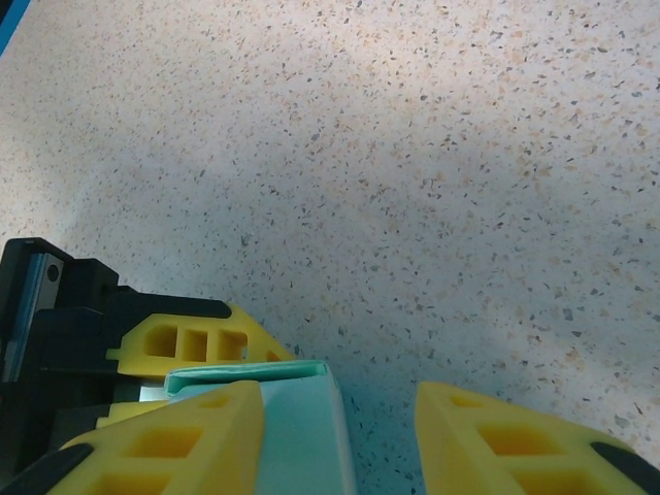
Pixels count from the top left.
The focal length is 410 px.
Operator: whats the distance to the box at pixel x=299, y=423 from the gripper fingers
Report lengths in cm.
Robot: 1.1
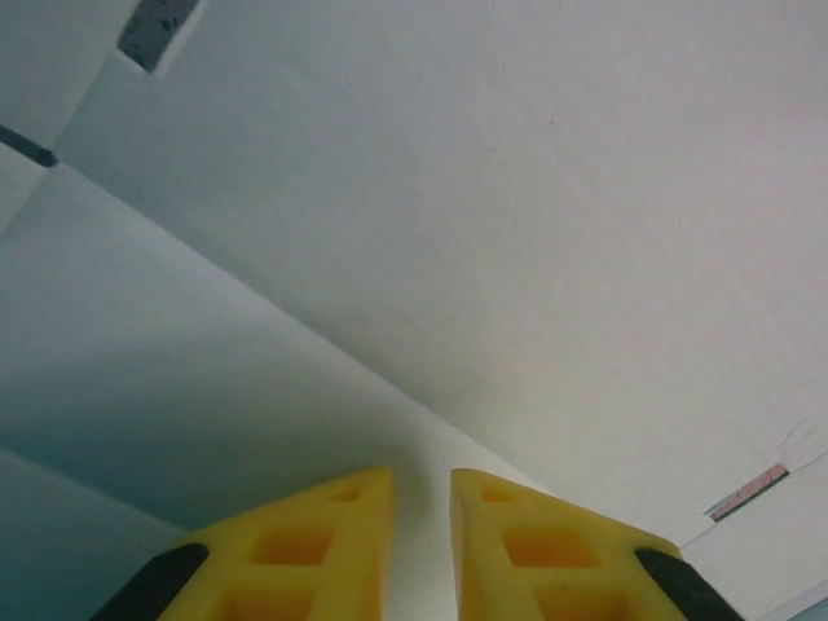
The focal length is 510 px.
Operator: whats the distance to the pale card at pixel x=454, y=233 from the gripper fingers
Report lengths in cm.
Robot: 4.8
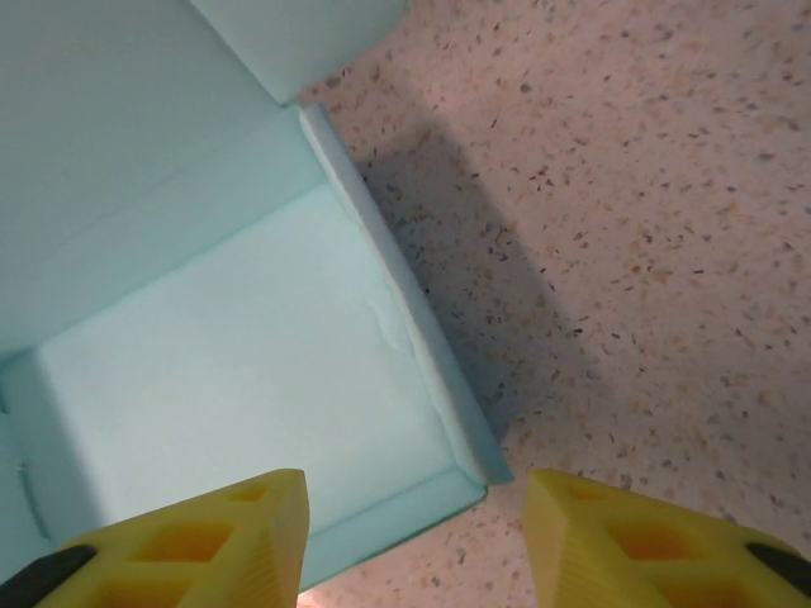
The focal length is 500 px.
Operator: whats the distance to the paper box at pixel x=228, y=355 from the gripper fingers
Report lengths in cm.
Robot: 9.3
